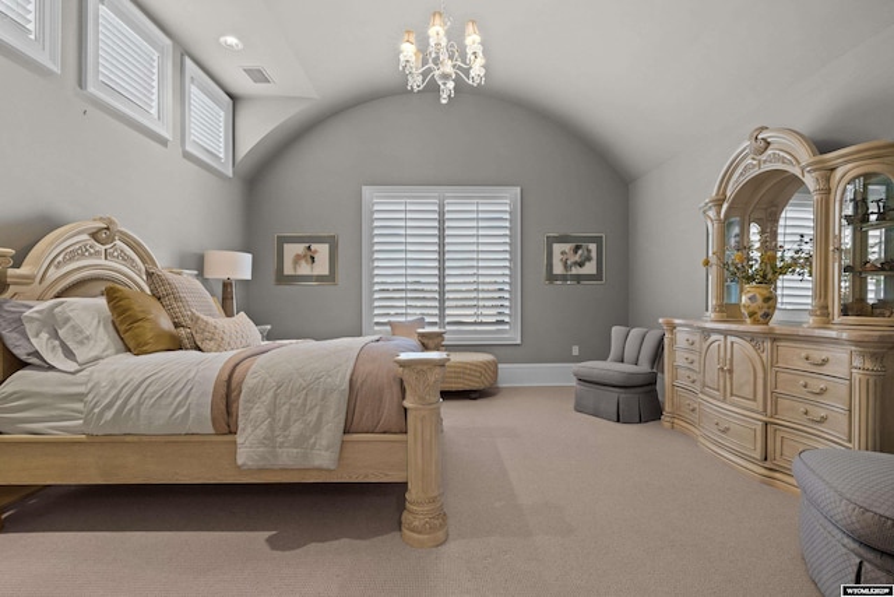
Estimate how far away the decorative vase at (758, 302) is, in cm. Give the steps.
Edge pixels: (758, 284), (758, 325)
True size ~ 26.6 cm
Size in the image = 325 - 284 = 41 px
Focal length ~ 430 px
Distance from the camera = focal length * true size / size in the image = 430 * 26.6 / 41 = 279.0 cm
